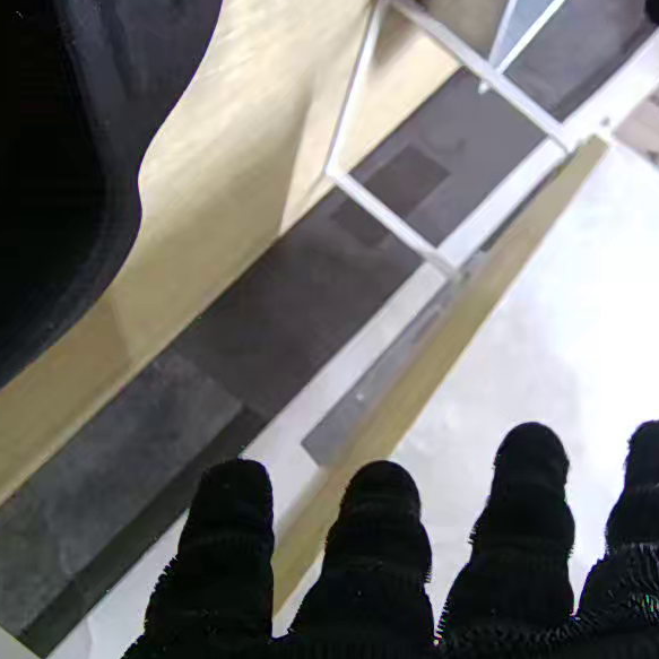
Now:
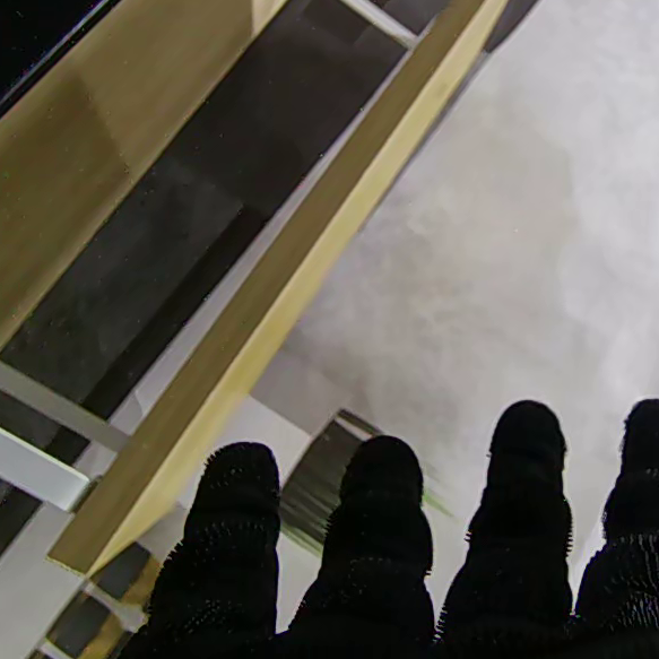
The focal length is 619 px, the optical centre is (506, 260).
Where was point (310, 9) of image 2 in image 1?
[336, 213]
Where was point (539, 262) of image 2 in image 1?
hidden
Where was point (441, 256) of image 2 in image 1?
[438, 473]
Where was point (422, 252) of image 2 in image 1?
[419, 468]
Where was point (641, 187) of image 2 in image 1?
[644, 409]
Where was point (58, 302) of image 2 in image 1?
[22, 504]
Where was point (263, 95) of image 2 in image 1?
[280, 293]
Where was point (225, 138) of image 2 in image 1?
[234, 334]
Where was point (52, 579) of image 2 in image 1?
out of view
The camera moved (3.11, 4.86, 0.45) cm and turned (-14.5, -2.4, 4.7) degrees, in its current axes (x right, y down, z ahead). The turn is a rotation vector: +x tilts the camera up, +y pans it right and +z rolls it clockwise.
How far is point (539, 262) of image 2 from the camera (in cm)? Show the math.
In image 1: hidden, so can't triangulate
Depth by eye ~ 54.4 cm
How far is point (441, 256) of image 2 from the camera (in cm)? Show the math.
In image 1: (438, 473)
Lens distortion: small
With the camera's turn undone = (438, 473) rotated by (14.5, 2.4, -4.7) degrees = (478, 312)
Shift in y = 312 - 256 = 56 px
Pixels from centre = 312 - 260 = 52 px
Depth = (focal length * move down - pixels from centre * move ahead) / shift = (619 * 4.86 - 52 * 0.45) / 56 = (3008.34 - 23.4) / 56 = 2984.94 / 56 = 53.3 cm
